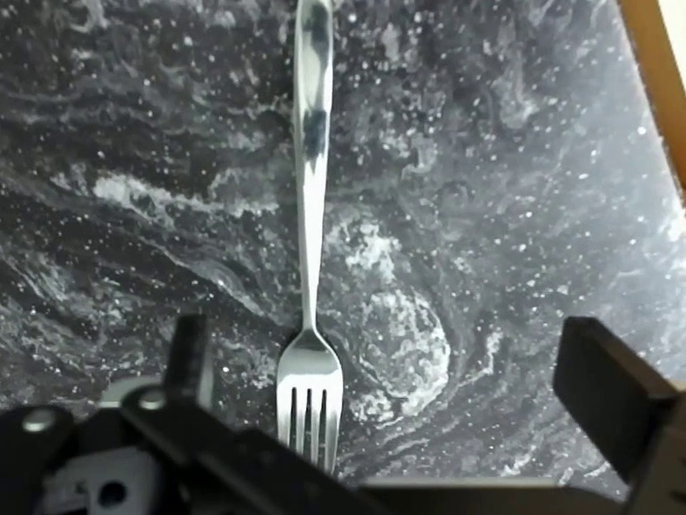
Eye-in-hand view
Which one is more distant from the lens: the black linkage seen at column 280, row 494 or pixel column 56, row 172? pixel column 56, row 172
From where the camera is, is pixel column 93, row 210 the more distant one compared to pixel column 207, row 342? Yes or no? yes
Looking at this photo, would you say pixel column 585, row 396 is nearer to the camera than pixel column 588, row 57? Yes or no? yes
How far back from the lens is pixel column 60, row 133 (m)? Round it. approx. 0.22 m
Would you say pixel column 115, row 449 sits under 0.066 m away from the camera? Yes or no? no
